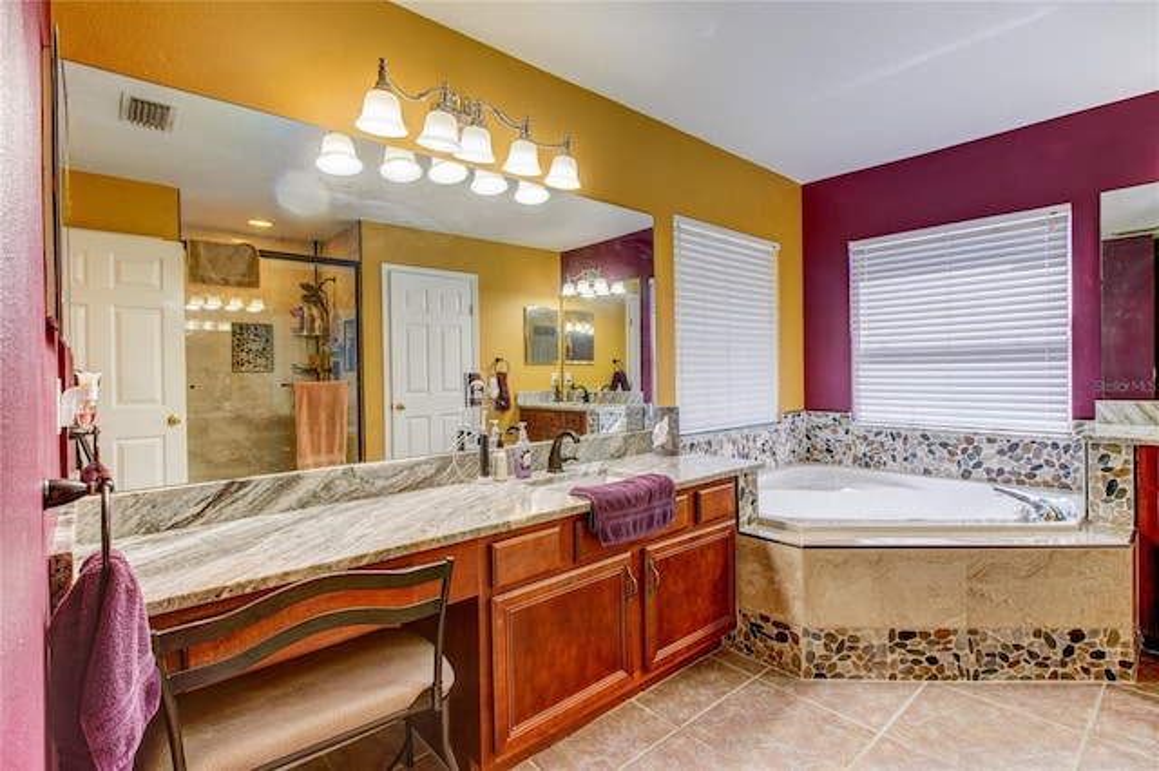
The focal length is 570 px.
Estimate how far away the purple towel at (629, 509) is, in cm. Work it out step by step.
Edges: (573, 496), (670, 478)
Physical size ≈ 34.8 cm
Size in the image = √((670 - 573)² + (496 - 478)²) = 99 px
Depth = focal length × physical size / size in the image = 570 × 34.8 / 99 = 200.4 cm
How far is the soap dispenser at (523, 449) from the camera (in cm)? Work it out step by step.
Edges: (523, 420), (523, 478)
Physical size ≈ 23.4 cm
Size in the image = 478 - 420 = 58 px
Depth = focal length × physical size / size in the image = 570 × 23.4 / 58 = 230.0 cm
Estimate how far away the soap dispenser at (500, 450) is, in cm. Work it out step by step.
Edges: (496, 420), (500, 481)
Physical size ≈ 23.8 cm
Size in the image = √((500 - 496)² + (481 - 420)²) = 61 px
Depth = focal length × physical size / size in the image = 570 × 23.8 / 61 = 222.4 cm
